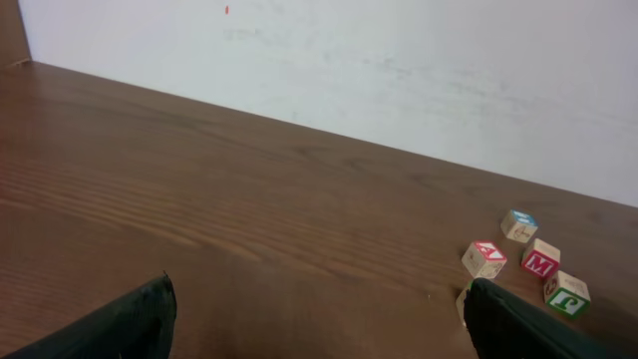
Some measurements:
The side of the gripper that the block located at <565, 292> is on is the right.
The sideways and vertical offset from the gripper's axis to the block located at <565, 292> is 0.257 meters to the right and 0.182 meters down.
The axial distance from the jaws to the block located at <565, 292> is 0.180 meters.
